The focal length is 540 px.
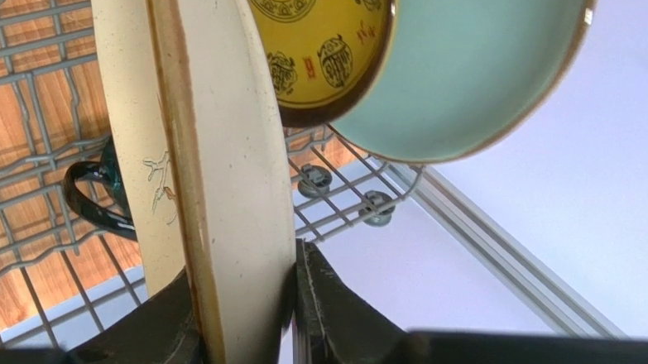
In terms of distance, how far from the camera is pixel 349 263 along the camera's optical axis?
1.819 feet

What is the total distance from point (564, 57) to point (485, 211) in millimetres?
410

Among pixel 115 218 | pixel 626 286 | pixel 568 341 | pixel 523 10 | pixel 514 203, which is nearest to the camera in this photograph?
pixel 568 341

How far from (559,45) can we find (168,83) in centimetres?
16.3

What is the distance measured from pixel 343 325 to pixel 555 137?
45.3 cm

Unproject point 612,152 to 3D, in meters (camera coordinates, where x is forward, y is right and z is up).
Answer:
(0.455, 0.227, 0.023)

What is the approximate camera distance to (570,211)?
1.669 ft

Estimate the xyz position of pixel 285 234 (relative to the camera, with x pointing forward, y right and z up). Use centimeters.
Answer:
(11.6, -0.8, -1.1)

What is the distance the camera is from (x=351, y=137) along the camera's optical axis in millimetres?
290

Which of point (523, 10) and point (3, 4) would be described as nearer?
point (523, 10)

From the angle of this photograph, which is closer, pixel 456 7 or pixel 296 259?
pixel 296 259

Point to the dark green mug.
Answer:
(95, 188)

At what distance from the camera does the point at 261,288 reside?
0.344 feet

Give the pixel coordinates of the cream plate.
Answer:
(226,138)

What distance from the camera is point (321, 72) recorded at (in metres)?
0.255

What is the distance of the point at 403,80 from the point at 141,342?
208 millimetres

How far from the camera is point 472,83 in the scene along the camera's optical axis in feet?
0.770

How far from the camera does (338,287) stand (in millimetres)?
103

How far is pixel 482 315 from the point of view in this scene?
0.538 meters

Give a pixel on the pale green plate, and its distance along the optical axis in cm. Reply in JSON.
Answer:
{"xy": [480, 26], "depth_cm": 22.3}
